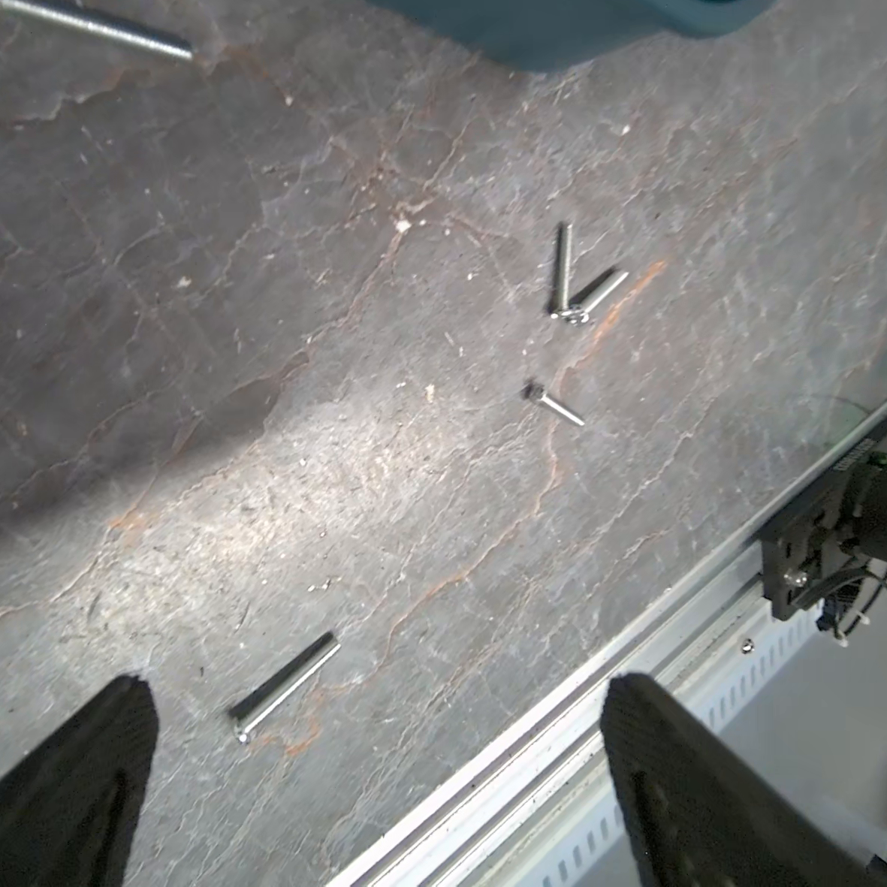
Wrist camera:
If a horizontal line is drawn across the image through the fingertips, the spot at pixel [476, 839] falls below it.
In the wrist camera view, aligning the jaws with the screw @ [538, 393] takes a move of 6.6cm to the right and 0.8cm up.
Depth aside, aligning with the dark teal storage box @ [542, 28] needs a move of 4.6cm to the right and 11.6cm up.
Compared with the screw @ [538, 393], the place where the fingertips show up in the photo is lower.
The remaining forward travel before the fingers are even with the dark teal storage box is 10.2cm.
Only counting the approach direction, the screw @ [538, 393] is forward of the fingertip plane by 12.0cm.
